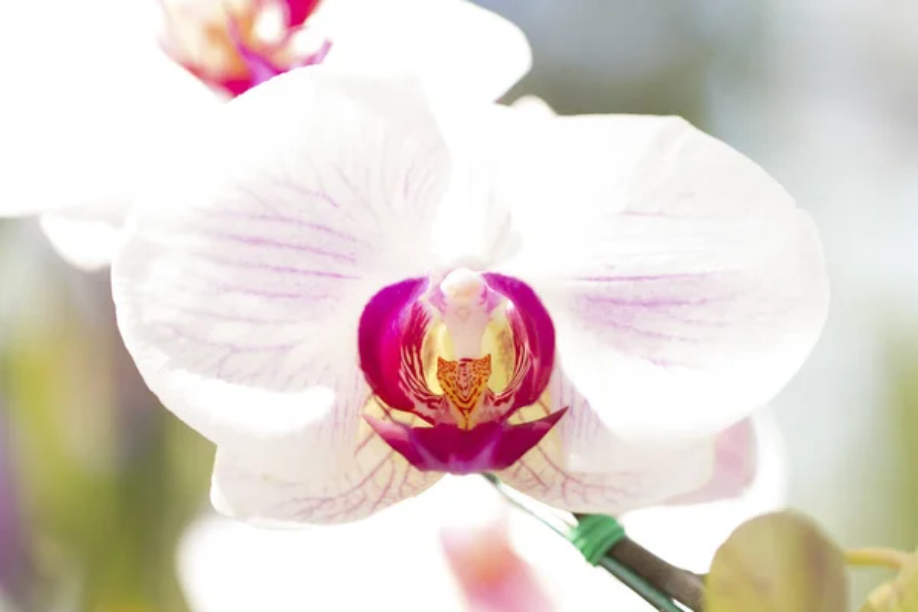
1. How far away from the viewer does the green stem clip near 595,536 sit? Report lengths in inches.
9 inches
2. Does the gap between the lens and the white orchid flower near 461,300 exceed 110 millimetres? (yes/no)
yes
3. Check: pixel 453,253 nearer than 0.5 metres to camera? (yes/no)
yes
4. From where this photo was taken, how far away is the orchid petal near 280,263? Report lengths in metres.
0.20 metres
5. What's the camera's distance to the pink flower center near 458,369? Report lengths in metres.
0.22 metres
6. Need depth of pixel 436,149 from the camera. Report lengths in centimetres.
20 centimetres
